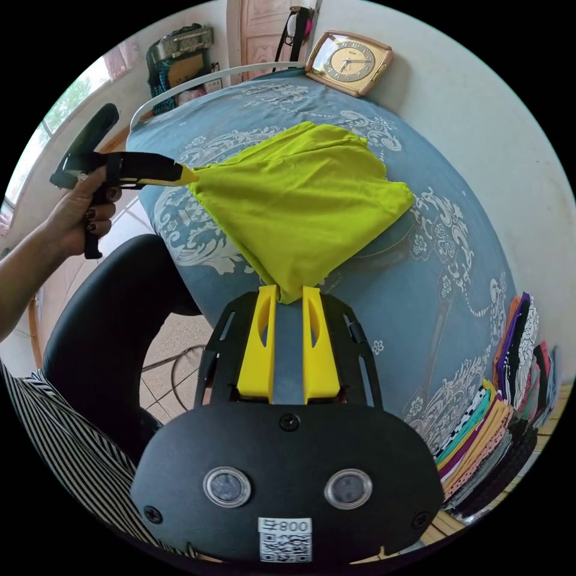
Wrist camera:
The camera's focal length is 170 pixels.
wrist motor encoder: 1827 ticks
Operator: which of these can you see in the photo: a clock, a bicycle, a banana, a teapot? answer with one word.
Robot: clock
Operator: Any idea how far the blue patterned bed cover seen at (384, 311) is from the surface at (384, 156)? No need to be exact.
Robot: 45 centimetres
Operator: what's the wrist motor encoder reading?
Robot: the wrist motor encoder reads 1827 ticks.
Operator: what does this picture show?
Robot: a fisheye view of a bright yellow-green cloth being handled with two grippers over a blue patterned cover.
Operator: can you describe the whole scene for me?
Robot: a hand-held gripper is holding one end of a bright yellow-green cloth over a surface with a blue patterned cover, while another gripper with yellow jaws is in the foreground at the cloth's lower tip. a gold-framed clock sits at the back, and stacks of folded fabric are on the right. there's a black chair on the left and a window beyond it.
Operator: Estimate how far from the lens the surface at (276, 269) is. No need to be exact.
Robot: 23 centimetres
